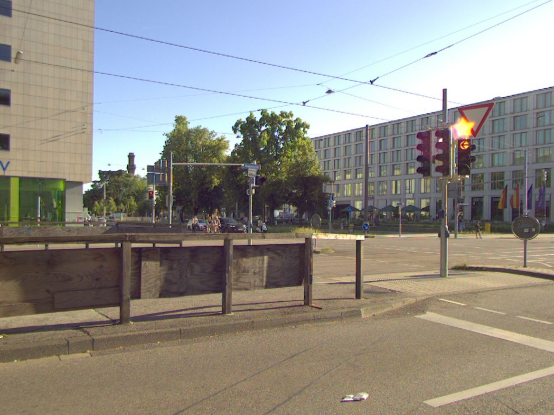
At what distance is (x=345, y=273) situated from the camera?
37.8 feet

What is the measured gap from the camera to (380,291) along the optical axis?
27.9ft

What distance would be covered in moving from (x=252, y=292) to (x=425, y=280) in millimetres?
4337

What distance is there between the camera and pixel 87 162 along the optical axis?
37.7 metres

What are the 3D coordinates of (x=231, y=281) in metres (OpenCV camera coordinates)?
(-0.63, 0.99, 6.42)

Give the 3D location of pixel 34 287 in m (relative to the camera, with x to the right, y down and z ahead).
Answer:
(-2.70, 0.85, 4.98)

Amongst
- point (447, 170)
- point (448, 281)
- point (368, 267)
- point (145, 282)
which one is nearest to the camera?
point (145, 282)

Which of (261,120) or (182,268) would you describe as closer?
(182,268)

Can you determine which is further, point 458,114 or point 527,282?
point 458,114

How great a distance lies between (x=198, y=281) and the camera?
20.2 ft

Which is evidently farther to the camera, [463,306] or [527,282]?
[527,282]

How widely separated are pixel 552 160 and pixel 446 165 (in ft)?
265

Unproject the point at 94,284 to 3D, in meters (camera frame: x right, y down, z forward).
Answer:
(-2.16, 0.87, 5.34)

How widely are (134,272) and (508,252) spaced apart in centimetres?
1879

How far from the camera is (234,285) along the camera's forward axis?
6.48m

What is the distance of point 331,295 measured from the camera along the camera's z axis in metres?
7.86

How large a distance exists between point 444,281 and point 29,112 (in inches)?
1375

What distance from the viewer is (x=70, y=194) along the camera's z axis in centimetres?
3729

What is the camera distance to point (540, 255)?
1874cm

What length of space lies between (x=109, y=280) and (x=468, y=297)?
6.41m

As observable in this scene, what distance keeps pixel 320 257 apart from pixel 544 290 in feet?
24.1

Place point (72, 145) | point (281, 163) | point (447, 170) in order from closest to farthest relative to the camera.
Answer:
point (447, 170), point (72, 145), point (281, 163)

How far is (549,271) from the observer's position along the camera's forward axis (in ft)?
40.1
